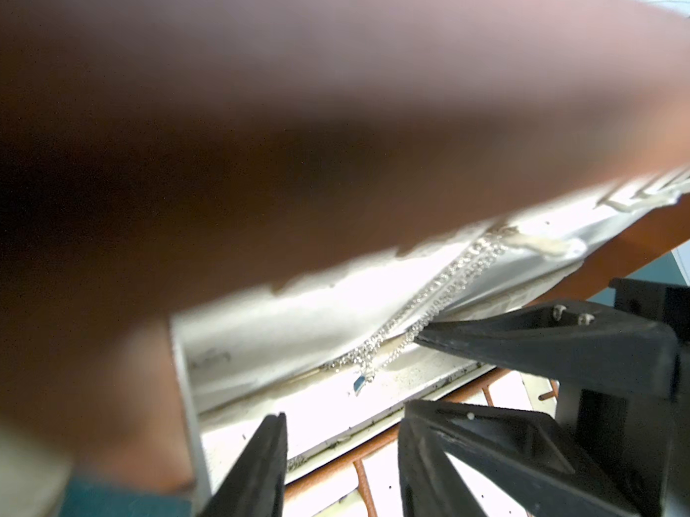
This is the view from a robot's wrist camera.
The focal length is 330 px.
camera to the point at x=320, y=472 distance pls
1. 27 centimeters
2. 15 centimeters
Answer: 2
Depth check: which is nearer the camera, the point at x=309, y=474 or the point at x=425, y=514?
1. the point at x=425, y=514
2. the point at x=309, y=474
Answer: 1
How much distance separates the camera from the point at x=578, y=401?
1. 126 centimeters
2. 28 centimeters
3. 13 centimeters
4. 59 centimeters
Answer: 3
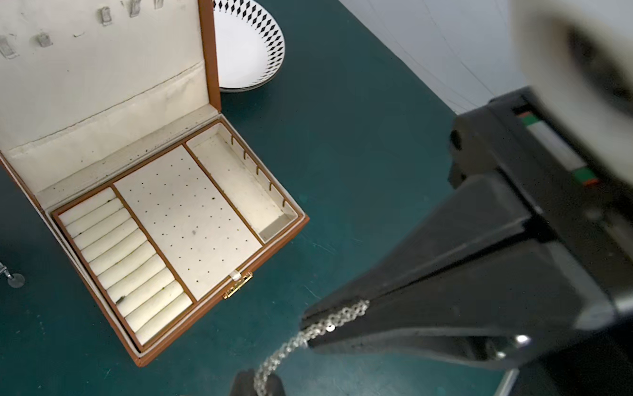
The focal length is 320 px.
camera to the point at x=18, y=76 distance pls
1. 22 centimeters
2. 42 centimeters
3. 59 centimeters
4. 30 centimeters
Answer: 1
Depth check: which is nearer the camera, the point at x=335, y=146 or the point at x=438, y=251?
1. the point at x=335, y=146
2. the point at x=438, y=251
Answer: 2
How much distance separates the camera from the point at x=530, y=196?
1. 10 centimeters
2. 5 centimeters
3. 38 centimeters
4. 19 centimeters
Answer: 1
